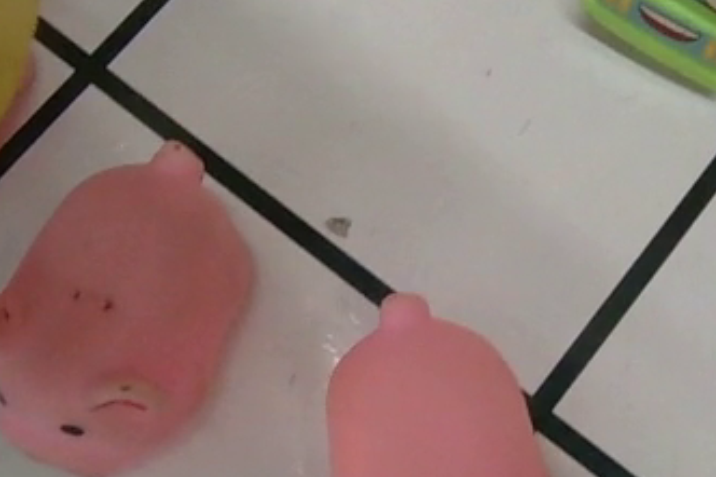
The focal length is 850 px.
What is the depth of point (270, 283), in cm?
14.4
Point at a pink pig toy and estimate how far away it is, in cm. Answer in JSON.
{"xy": [111, 324], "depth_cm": 11.7}
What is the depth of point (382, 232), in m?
0.146
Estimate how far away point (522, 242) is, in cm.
14.5
